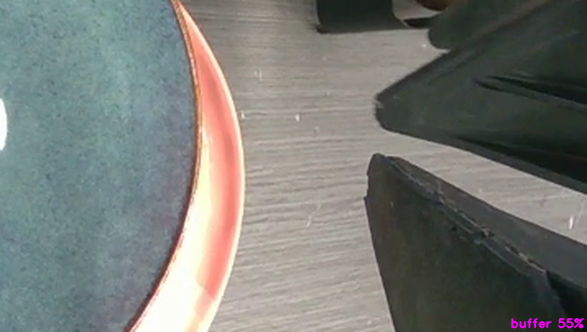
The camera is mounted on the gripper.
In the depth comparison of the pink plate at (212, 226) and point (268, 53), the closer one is the pink plate at (212, 226).
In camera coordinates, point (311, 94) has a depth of 0.384 metres.
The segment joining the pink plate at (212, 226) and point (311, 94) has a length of 0.125 metres.
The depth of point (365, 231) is 0.415 metres.
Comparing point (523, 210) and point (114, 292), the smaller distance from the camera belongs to point (114, 292).
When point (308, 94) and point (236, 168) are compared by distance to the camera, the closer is point (236, 168).
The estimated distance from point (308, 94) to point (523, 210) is 0.196 metres.
